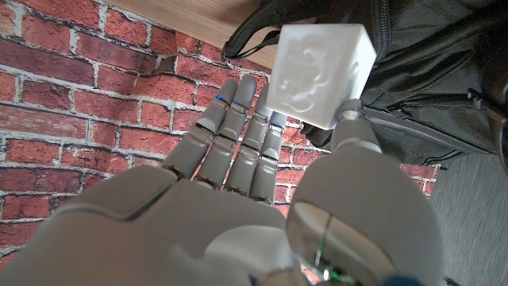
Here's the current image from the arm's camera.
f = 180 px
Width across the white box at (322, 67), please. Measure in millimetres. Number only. 56
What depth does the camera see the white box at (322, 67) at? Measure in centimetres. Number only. 9.9
